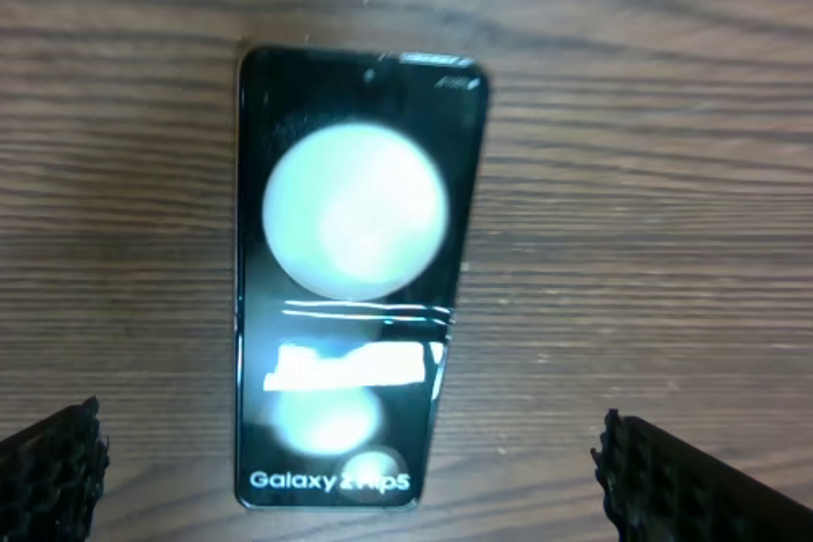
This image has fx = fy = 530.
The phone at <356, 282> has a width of 0.070 m.
